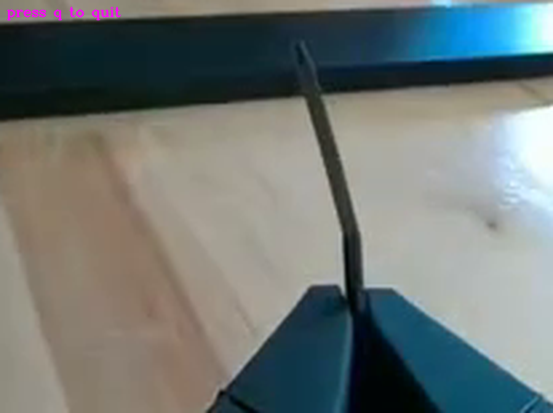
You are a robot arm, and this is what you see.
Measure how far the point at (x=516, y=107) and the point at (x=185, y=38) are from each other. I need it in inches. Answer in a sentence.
The point at (x=516, y=107) and the point at (x=185, y=38) sit about 4.3 inches from each other.
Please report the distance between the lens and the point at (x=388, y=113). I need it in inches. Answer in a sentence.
The point at (x=388, y=113) appears at a camera distance of 10.5 inches.
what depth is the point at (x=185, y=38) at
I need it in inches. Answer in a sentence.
From the lens, the point at (x=185, y=38) is about 11.1 inches away.
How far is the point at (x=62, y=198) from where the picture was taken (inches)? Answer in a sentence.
The camera depth at the point at (x=62, y=198) is 8.1 inches.
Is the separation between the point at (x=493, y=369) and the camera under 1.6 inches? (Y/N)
N
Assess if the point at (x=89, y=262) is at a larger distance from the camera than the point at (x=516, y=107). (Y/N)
N
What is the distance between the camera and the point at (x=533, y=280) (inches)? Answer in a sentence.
The camera sees the point at (x=533, y=280) at a depth of 7.7 inches.
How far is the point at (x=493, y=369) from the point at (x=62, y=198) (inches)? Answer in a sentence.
The straight-line distance between the point at (x=493, y=369) and the point at (x=62, y=198) is 5.7 inches.
